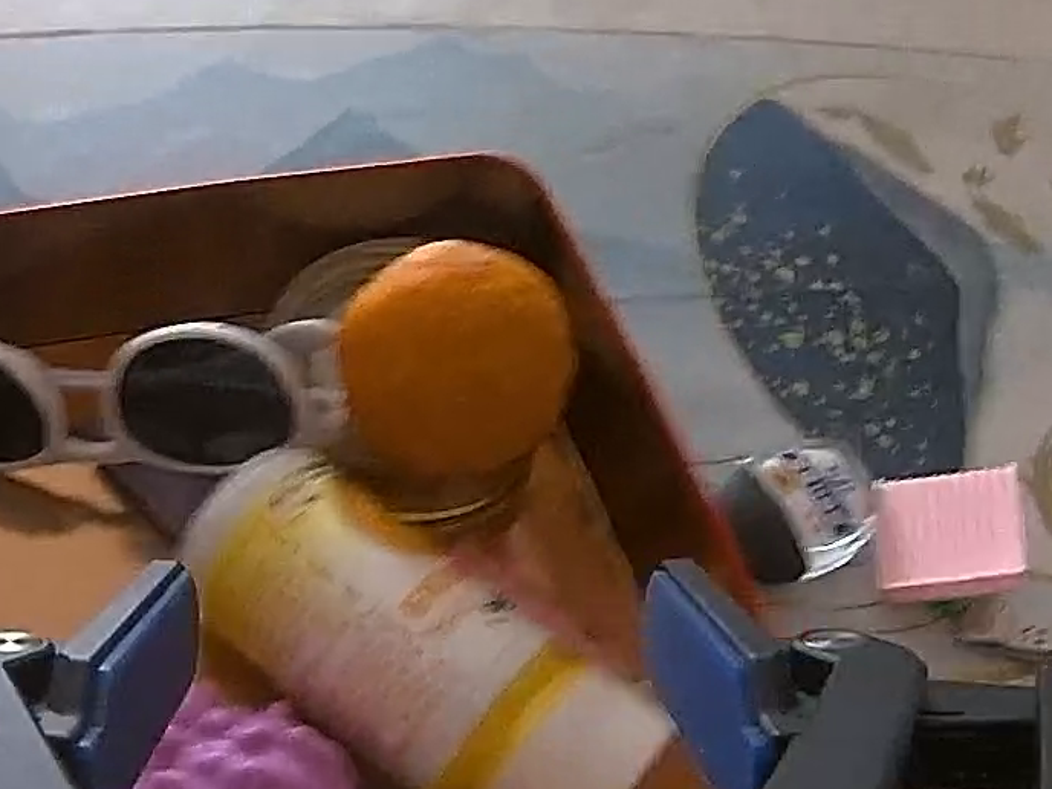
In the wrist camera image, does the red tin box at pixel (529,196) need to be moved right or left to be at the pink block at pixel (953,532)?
Right.
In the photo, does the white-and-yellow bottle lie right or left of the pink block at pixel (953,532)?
Left.
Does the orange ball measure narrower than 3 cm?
No.
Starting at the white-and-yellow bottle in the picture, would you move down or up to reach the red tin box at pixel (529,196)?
Up.
